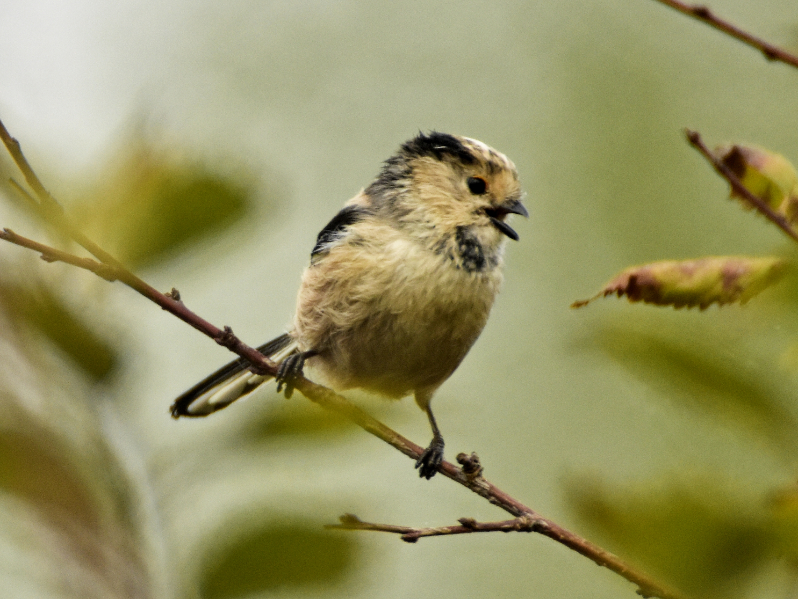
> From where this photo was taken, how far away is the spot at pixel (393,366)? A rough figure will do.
Looks like 35 cm.
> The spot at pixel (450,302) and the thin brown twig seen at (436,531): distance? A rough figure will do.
9 cm
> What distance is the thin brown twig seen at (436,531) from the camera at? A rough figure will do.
Estimated at 25 cm.
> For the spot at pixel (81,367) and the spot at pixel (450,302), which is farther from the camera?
My answer is the spot at pixel (450,302).
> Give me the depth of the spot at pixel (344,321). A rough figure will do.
About 35 cm from the camera.
